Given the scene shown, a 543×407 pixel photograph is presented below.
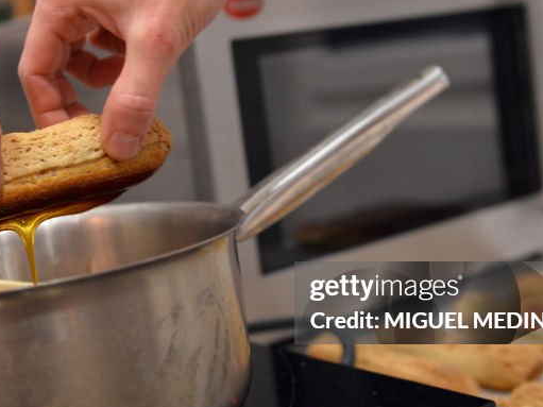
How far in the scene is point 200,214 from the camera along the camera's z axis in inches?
23.2

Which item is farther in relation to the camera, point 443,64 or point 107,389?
point 443,64

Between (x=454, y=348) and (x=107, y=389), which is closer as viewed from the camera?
(x=107, y=389)

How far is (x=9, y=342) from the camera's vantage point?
1.34 ft

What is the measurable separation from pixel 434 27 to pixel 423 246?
0.90ft

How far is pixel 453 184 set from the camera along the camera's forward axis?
1121 millimetres

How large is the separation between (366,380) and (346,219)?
40 centimetres

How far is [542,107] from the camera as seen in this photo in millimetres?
1215

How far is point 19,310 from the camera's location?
40 cm

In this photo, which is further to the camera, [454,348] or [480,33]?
[480,33]

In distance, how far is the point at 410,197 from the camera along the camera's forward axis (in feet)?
3.51

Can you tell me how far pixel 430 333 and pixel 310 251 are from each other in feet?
0.55

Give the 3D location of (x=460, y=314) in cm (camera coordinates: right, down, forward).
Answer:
(19, 11, 88)

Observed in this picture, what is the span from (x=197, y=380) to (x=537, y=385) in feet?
1.11

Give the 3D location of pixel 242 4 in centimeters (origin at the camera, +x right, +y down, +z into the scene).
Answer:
(-3, -21, 90)

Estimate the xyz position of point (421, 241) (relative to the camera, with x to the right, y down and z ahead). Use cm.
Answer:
(18, 5, 107)

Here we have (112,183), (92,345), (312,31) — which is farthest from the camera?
(312,31)

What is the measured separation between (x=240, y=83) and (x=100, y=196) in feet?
1.17

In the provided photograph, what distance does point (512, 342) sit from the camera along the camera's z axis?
79 cm

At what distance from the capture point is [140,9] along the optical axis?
0.53 m

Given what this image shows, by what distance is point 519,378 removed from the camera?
761mm

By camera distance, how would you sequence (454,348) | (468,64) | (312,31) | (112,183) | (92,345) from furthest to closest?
(468,64) > (312,31) > (454,348) > (112,183) > (92,345)

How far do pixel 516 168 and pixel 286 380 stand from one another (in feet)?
2.20
